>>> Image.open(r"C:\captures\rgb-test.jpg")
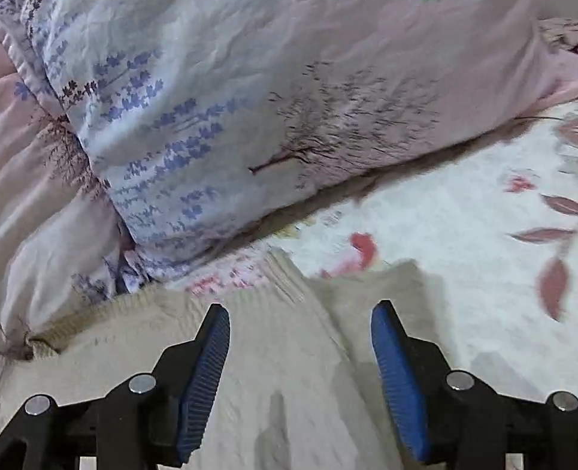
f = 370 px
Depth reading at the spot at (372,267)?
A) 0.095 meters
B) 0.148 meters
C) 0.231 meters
C
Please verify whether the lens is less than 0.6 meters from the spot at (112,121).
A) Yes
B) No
A
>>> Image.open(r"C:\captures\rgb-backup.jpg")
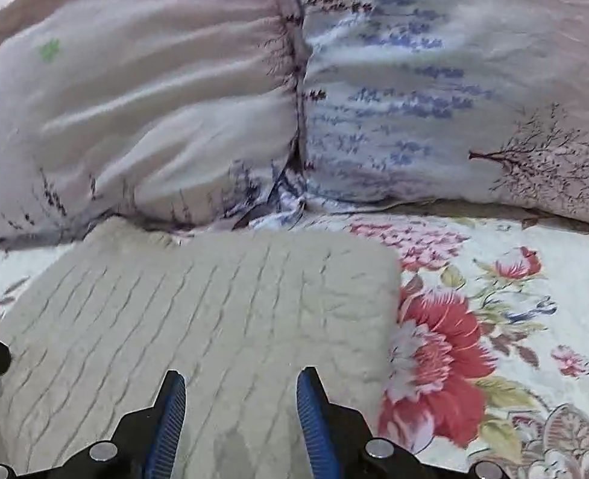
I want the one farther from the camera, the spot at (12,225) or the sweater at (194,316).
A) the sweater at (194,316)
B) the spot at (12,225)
B
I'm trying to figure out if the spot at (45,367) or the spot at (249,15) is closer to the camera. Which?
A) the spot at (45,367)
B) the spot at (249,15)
A
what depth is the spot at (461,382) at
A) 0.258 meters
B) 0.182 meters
B
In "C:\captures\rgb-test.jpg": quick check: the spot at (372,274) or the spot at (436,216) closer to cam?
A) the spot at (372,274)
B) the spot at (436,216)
A
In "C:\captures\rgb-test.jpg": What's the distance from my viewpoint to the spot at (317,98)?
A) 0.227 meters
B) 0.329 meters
A
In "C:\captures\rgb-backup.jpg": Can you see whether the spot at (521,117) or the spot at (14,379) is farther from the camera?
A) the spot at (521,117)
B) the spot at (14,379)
A
